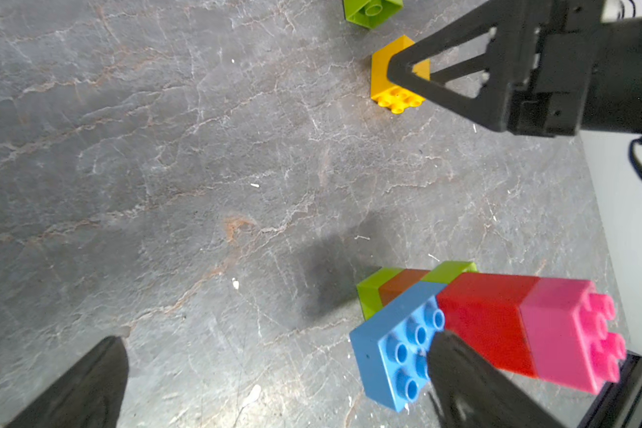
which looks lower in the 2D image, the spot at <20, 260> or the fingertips The fingertips.
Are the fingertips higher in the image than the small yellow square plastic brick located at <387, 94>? No.
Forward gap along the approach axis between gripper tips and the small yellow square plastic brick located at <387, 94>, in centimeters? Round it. 19cm.
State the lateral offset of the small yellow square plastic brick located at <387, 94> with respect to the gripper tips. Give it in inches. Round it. Right 3in.
